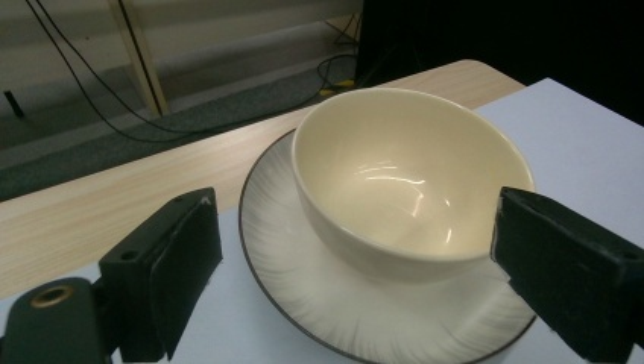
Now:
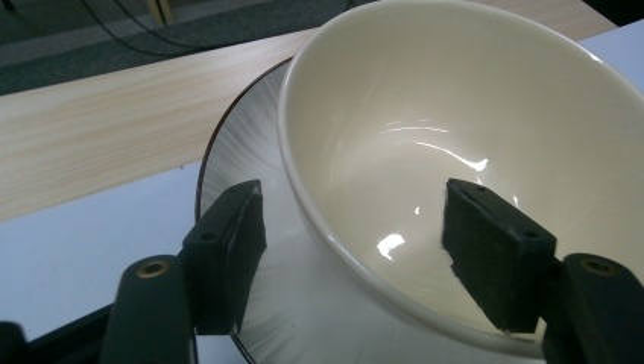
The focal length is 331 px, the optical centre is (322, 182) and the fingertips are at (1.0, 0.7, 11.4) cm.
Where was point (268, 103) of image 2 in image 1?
[276, 164]
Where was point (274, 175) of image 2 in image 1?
[286, 211]
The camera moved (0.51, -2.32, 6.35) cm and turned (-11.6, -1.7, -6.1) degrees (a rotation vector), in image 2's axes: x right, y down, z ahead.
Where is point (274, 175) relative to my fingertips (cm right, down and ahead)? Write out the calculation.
Same point in image 1: (286, 211)
Lens distortion: small
With the camera's turn undone = (286, 211) rotated by (11.6, 1.7, 6.1) degrees = (297, 140)
Shift in y = 140 - 175 = -35 px
Pixels from centre = 140 - 182 = -42 px
Depth = (focal length · move down - pixels from centre · move ahead) / shift = (331 · (-2.32) - (-42) · 6.35) / (-35) = (-767.92 - (-266.7)) / (-35) = -501.22 / (-35) = 14.3 cm
Right of the camera = (x - centre x) · depth / focal length = (274 - 322) · 14.3 / 331 = -2.1 cm
Down from the camera = (y - centre y) · depth / focal length = (175 - 182) · 14.3 / 331 = -0.3 cm
From the fingertips = (right, down, depth) - fingertips = (-2.1, -0.3, 14.3) - (1.0, 0.7, 11.4) = (-3.1, -1.0, 2.9) cm
Is that point where the fingertips would close? no
